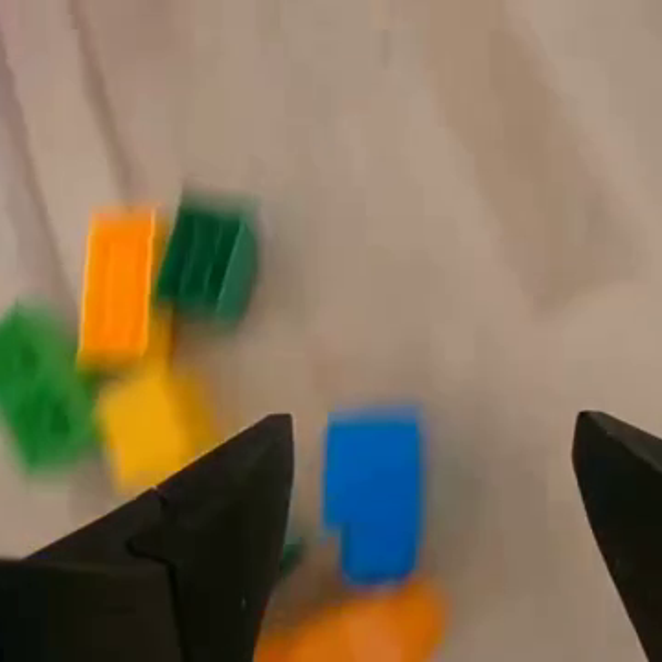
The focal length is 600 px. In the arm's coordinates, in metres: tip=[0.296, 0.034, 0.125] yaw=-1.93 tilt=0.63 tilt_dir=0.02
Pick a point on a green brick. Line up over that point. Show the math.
Green brick: pixel (26, 348)
Spot straight below the gripper: (488, 454)
Gap right in the image ≈ -0.176 m
Gap up in the image ≈ 0.041 m
Image right, in the arm's axes = (cos(yaw), sin(yaw)) = (cos(-1.93), sin(-1.93)) = (-0.352, -0.936)
Image up, in the arm's axes = (-sin(yaw), cos(yaw)) = (0.936, -0.352)
Move = gap right × image right + gap up × image up = -0.176 × (-0.352, -0.936) + 0.041 × (0.936, -0.352) = (0.100, 0.150) m
New position = tip + move = (0.296, 0.034) + (0.100, 0.150) = (0.396, 0.184) m
Length of the move = √(0.100² + 0.150²) = 0.180 m
Already lined up (within 0.02 m)? 0.180 ≥ 0.02, so no
